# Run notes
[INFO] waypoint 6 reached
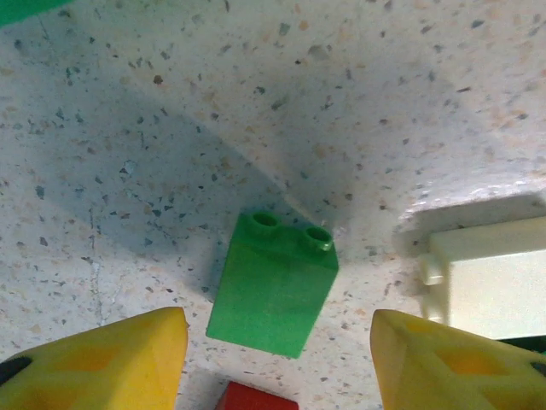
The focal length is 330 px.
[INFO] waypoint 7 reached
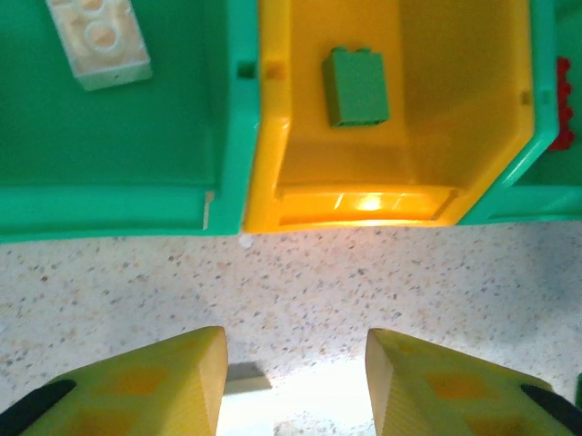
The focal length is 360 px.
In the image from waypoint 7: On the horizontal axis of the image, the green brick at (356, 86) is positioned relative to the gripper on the right.
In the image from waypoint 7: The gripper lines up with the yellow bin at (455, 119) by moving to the right.
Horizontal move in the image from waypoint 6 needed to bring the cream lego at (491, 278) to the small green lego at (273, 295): left.
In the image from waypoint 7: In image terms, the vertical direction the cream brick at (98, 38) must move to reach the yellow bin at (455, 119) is down.
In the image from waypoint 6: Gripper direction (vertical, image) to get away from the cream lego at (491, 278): down.
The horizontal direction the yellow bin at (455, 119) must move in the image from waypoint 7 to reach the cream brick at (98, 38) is left.
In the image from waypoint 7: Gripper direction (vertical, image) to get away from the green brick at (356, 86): down.
